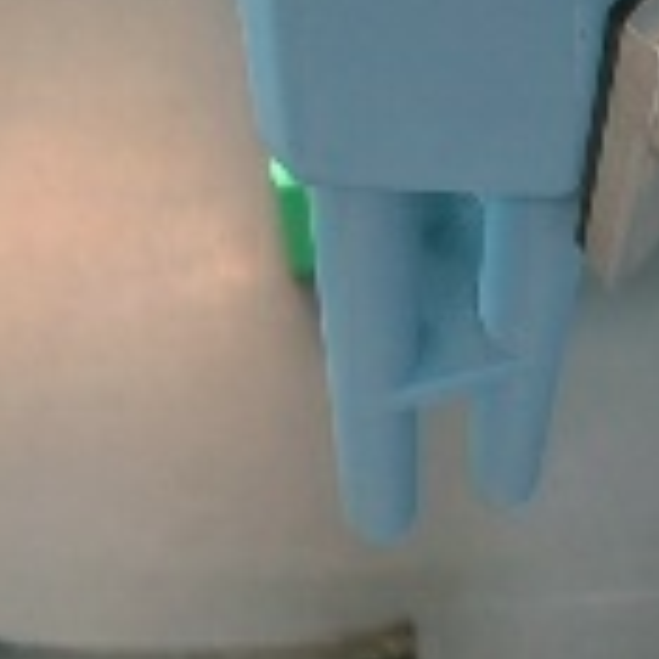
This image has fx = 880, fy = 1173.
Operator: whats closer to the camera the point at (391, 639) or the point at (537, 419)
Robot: the point at (537, 419)
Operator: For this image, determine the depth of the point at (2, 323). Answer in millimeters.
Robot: about 379 mm
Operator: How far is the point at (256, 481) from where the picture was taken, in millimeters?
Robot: about 341 mm
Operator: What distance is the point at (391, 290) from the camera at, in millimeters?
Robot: about 153 mm
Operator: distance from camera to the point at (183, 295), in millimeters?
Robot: about 375 mm
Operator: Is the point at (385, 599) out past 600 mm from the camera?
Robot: no
